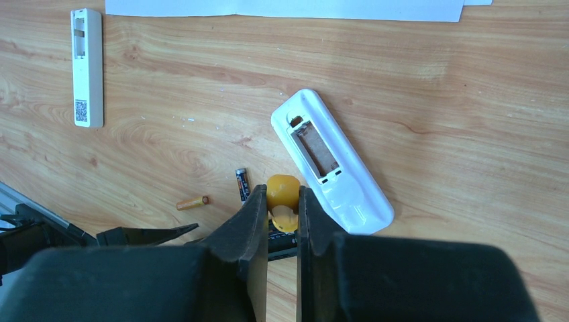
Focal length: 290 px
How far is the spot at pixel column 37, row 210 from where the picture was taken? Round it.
49 cm
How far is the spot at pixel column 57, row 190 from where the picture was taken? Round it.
47 cm
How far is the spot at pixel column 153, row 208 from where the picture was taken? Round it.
36 cm
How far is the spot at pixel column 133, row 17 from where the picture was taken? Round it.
35 cm
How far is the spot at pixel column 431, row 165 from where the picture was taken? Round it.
22 cm
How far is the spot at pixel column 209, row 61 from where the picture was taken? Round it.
30 cm
